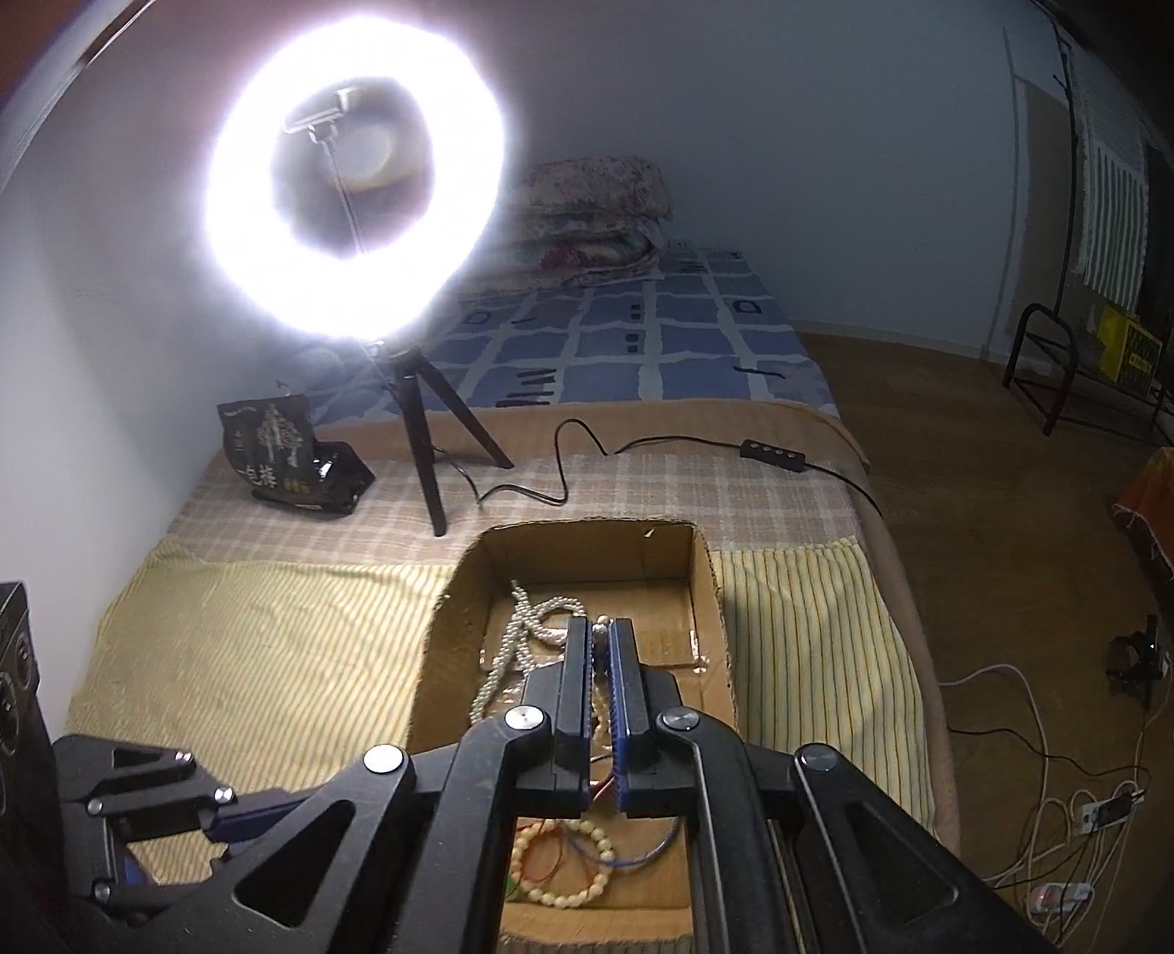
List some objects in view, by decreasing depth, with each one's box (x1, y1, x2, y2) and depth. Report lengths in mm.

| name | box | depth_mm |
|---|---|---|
| folded floral blanket | [459, 157, 671, 296] | 893 |
| black inline remote | [740, 439, 806, 473] | 434 |
| cardboard box | [407, 520, 737, 944] | 344 |
| white pearl necklace | [470, 580, 586, 724] | 317 |
| white pearl necklace | [510, 819, 616, 909] | 189 |

